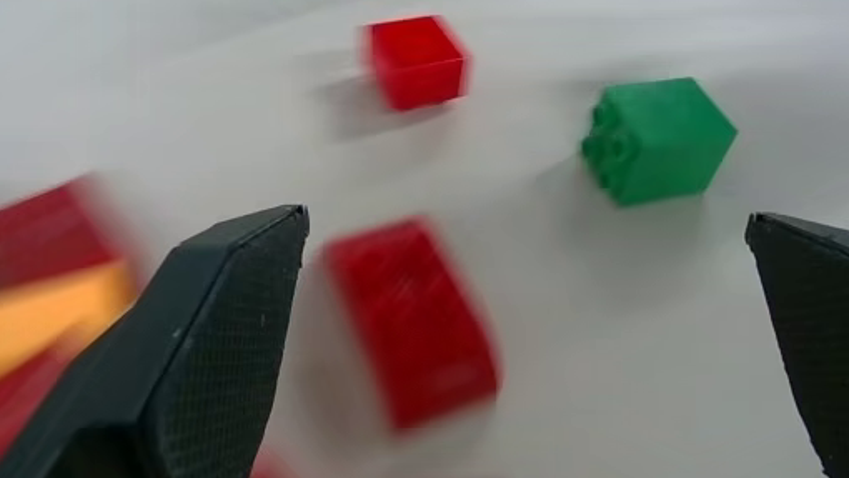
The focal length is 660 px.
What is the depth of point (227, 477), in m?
0.070
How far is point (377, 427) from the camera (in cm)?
16.3
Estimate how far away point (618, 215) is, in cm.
22.9
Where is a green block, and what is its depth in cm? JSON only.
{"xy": [658, 139], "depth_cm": 21.6}
